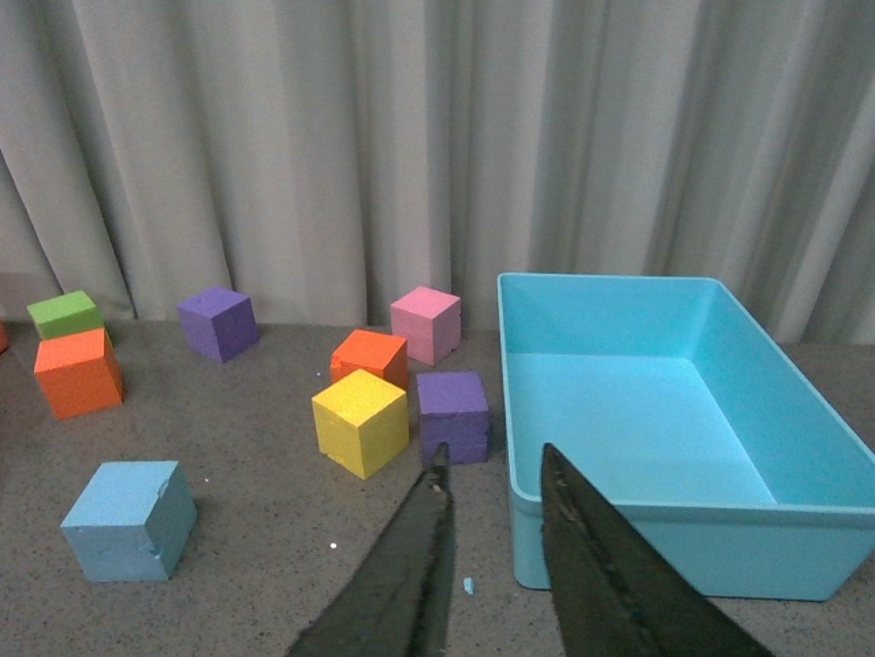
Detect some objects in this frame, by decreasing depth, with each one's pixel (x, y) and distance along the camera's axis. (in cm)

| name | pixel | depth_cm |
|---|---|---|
| green cube | [70, 314] | 61.7 |
| purple cube | [218, 323] | 60.9 |
| pink cube | [429, 319] | 60.2 |
| gray curtain | [317, 160] | 59.9 |
| blue plastic bin | [667, 394] | 57.4 |
| orange cube | [77, 374] | 53.2 |
| orange cube | [384, 356] | 52.8 |
| purple cube | [454, 411] | 45.5 |
| yellow cube | [361, 422] | 43.9 |
| light blue cube | [133, 520] | 35.3 |

